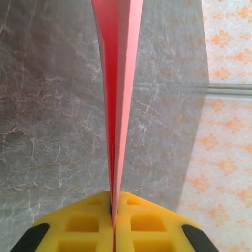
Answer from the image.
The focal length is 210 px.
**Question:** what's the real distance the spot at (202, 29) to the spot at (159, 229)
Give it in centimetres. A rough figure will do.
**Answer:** 56 centimetres

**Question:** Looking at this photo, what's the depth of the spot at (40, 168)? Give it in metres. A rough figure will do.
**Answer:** 0.15 metres

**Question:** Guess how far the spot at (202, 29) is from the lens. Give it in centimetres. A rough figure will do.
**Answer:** 52 centimetres

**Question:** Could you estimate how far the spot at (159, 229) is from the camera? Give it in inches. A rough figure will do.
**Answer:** 3 inches

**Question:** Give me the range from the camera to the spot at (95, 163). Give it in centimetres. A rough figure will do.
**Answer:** 20 centimetres

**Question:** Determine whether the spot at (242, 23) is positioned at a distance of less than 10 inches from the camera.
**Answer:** no

